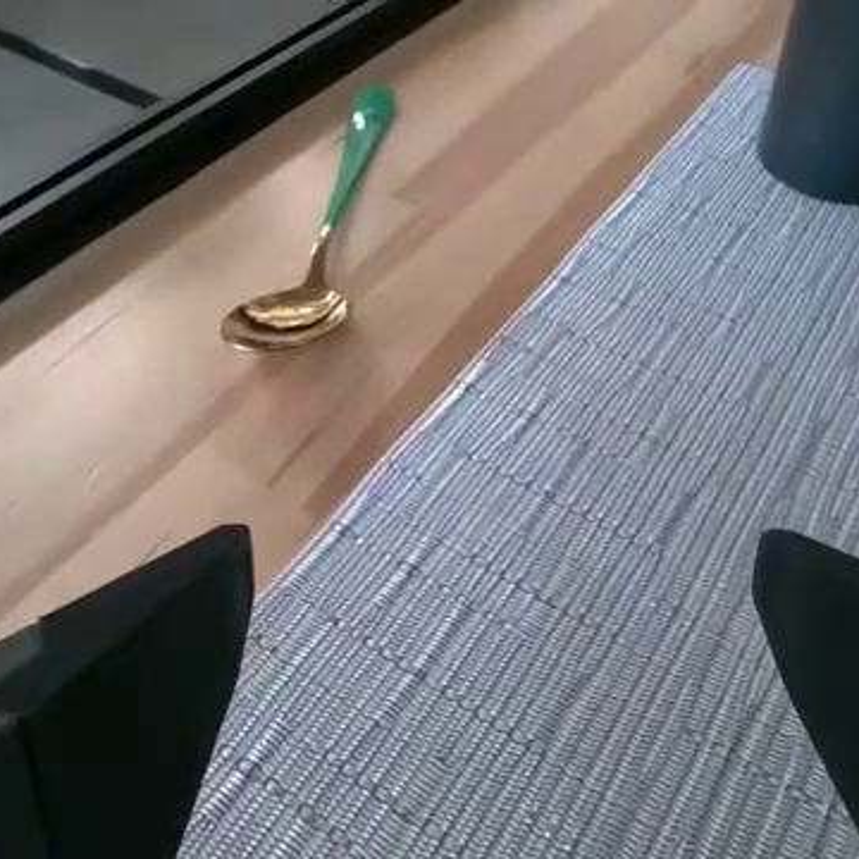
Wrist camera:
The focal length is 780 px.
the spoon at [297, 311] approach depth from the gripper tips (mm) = 132
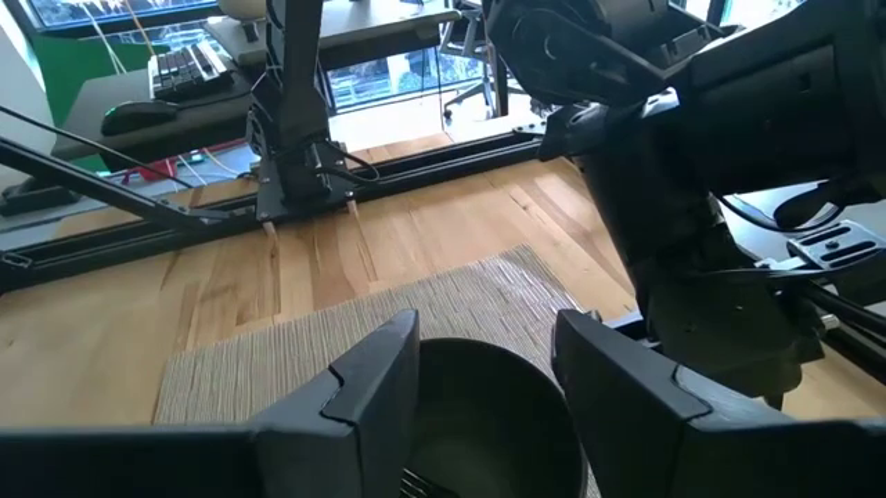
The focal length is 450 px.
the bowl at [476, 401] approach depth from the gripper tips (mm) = 136
